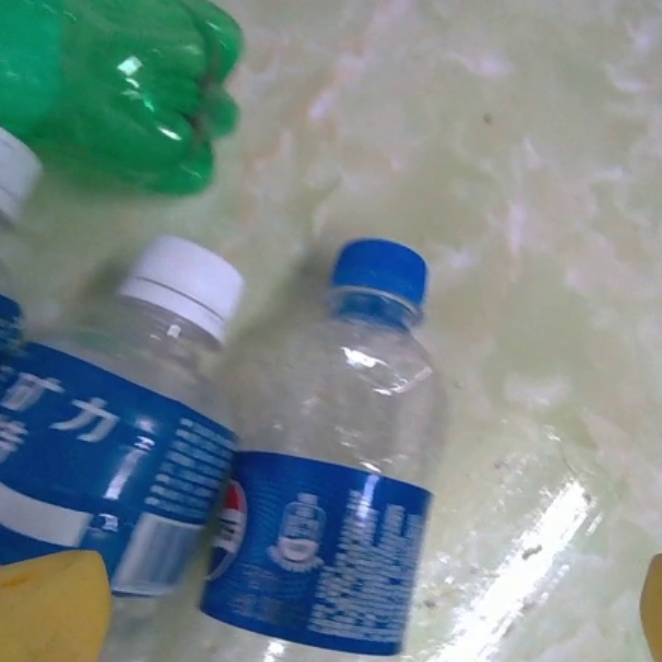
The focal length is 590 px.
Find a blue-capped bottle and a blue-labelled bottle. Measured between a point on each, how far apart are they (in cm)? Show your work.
Blue-capped bottle: pixel (295, 638), depth ≈ 13.4 cm
Blue-labelled bottle: pixel (98, 444), depth ≈ 13.2 cm
Offset in the image plane ≈ 6.3 cm
Depth offset = 13.4 − 13.2 = 0.2 cm
Straight-line distance = √(offset in the image plane² + depth offset²) = √(6.3² + 0.2²) = 6.3 cm
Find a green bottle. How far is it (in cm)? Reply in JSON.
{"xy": [107, 83], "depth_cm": 16.9}
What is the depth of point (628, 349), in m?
0.229
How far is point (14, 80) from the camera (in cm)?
16.7
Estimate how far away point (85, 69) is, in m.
0.168
